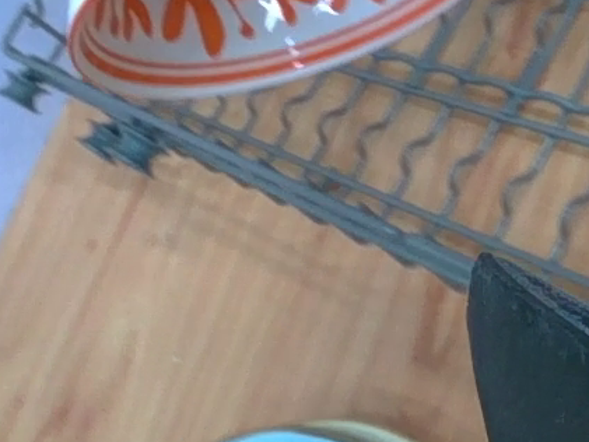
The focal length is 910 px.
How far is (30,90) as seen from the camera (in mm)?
529

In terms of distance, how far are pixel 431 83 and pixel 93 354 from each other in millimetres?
245

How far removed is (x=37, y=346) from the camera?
0.556m

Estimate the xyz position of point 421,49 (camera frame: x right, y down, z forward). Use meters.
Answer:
(0.065, -0.090, 0.478)

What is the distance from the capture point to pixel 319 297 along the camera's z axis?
45.6cm

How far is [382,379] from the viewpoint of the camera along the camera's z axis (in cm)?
41.7

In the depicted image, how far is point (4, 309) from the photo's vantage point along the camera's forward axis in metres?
0.587

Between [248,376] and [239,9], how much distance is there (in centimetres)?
23.4

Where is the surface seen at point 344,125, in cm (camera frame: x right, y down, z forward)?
(2.6, -5.2, 48.9)

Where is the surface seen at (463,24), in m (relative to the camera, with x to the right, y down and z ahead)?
(0.085, -0.101, 0.469)

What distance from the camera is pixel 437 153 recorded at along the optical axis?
44.9cm

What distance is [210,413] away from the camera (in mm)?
463

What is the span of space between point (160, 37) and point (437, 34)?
243mm

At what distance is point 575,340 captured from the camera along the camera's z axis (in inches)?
4.31

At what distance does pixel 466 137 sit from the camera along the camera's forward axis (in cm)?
44.3
